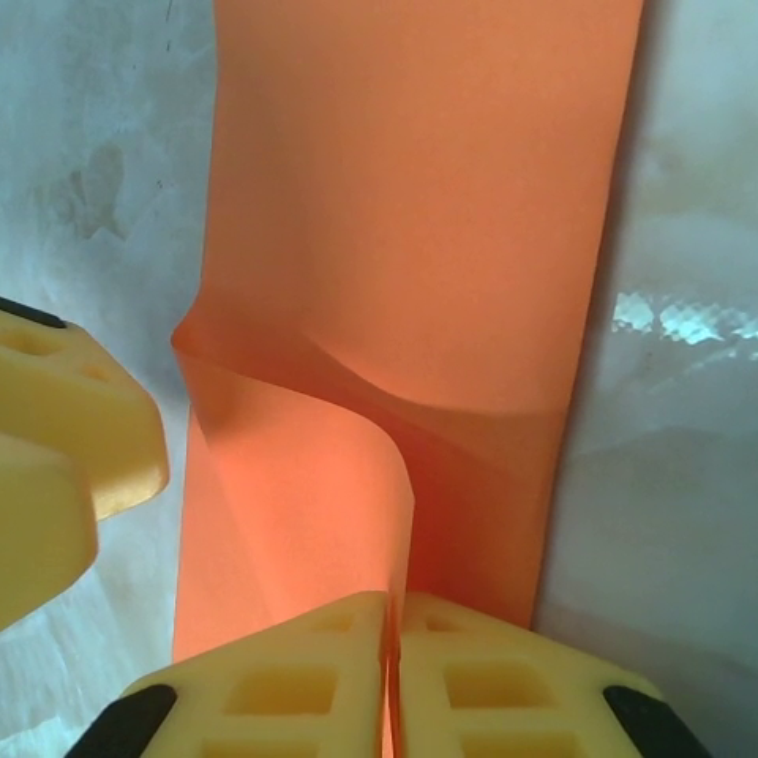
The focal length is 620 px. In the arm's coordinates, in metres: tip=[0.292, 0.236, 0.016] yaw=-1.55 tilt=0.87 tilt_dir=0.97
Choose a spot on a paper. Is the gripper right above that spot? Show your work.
Paper: pixel (420, 206)
Where the gripper would land: (423, 608)
Offset right in the image ≈ 0.002 m
Offset up in the image ≈ 0.063 m
Image right, in the arm's axes = (cos(yaw), sin(yaw)) = (cos(-1.55), sin(-1.55)) = (0.021, -1.000)
Image up, in the arm's axes = (-sin(yaw), cos(yaw)) = (1.000, 0.021)
Move = offset right × image right + offset up × image up = 0.002 × (0.021, -1.000) + 0.063 × (1.000, 0.021) = (0.063, -0.001) m
New position = tip + move = (0.292, 0.236) + (0.063, -0.001) = (0.355, 0.235) m
Distance to move = √(0.063² + (-0.001)²) = 0.063 m
Lined up (within 0.02 m)? 0.063 ≥ 0.02, so no
